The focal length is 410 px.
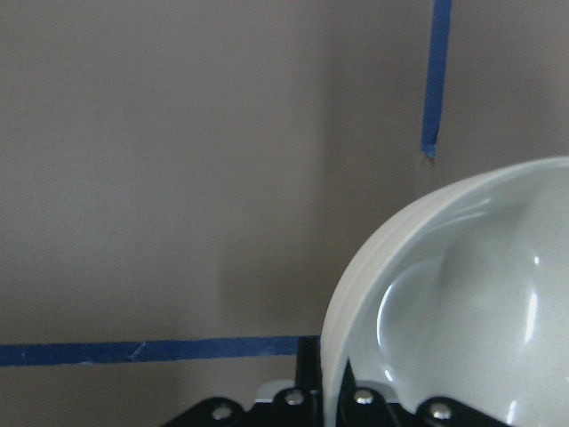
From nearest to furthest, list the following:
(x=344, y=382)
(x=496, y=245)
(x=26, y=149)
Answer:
(x=344, y=382) → (x=26, y=149) → (x=496, y=245)

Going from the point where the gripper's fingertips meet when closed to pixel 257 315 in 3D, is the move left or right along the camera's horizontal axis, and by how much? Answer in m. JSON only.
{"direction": "left", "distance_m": 0.026}

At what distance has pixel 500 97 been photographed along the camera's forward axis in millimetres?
207

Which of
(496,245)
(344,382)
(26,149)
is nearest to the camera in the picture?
(344,382)

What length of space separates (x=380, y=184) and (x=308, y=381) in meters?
0.105

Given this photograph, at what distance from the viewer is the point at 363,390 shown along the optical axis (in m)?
0.115

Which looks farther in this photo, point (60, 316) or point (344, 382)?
point (60, 316)

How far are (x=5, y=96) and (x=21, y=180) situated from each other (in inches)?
1.32

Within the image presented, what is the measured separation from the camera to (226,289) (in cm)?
18.9

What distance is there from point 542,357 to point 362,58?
0.535ft

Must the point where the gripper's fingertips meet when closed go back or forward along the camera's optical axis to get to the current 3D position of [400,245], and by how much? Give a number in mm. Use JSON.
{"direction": "back", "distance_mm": 25}

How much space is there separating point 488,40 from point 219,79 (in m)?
0.134

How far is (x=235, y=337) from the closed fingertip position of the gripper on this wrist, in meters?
0.049

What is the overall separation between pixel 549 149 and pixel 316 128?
0.420 ft

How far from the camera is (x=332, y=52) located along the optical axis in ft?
0.616

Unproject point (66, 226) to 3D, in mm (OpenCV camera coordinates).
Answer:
(-94, 6, 173)

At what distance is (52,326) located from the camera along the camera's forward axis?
6.93 inches

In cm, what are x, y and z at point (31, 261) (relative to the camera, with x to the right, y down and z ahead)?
(-10.8, 2.1, 17.2)

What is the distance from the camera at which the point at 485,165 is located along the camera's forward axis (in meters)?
0.210

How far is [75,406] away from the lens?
18.1cm

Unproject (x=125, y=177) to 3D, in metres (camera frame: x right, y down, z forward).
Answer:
(-0.069, -0.015, 0.176)

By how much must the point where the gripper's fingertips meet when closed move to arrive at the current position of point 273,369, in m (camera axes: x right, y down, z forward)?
(-0.019, 0.017, 0.037)

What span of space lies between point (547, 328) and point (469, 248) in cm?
5.1

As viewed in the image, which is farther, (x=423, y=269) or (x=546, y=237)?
(x=423, y=269)

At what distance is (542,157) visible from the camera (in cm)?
21.6

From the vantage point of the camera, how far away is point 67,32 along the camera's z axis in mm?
165
